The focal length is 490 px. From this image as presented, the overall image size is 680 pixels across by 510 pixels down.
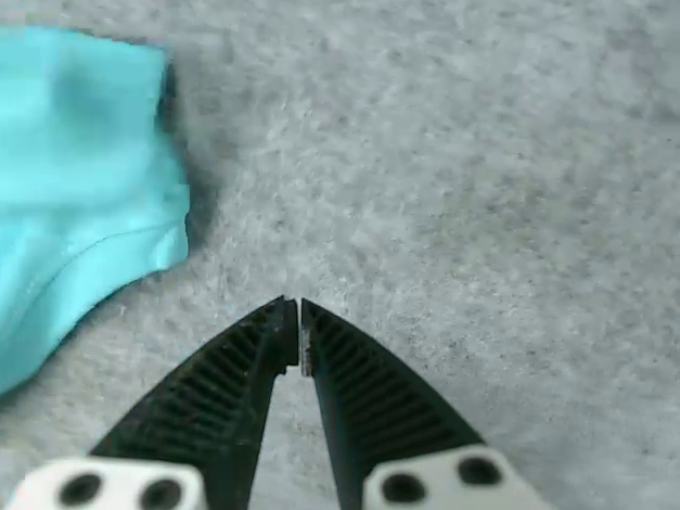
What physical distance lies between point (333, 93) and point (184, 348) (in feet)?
0.378

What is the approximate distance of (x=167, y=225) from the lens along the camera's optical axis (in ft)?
0.586

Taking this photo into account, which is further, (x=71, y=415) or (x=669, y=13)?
(x=71, y=415)

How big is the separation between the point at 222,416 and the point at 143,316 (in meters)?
0.117

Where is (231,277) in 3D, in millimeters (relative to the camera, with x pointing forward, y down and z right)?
(191, 9, -42)

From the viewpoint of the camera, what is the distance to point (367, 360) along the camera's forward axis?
11.0 centimetres

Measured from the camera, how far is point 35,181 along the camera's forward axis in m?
0.166

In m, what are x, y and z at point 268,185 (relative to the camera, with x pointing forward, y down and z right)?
(0.181, -0.026, -0.026)

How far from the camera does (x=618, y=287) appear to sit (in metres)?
0.199

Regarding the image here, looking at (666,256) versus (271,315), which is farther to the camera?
(666,256)

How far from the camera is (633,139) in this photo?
0.182m

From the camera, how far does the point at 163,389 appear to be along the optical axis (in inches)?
3.84

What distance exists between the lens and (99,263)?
18.3 centimetres

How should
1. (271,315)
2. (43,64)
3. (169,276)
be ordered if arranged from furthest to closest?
1. (169,276)
2. (43,64)
3. (271,315)

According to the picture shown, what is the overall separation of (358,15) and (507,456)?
19.0cm

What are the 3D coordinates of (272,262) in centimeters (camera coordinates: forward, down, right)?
(19.0, 0.3, -2.6)

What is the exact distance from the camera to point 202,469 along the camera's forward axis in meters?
0.079

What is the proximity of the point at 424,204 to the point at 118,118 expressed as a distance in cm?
11.2

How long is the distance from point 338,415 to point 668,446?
0.202 metres

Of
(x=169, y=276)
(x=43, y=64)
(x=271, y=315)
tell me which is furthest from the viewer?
(x=169, y=276)

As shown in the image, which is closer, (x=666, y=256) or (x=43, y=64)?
(x=43, y=64)

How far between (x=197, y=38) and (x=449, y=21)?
86 millimetres

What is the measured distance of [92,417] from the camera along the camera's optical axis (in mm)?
206
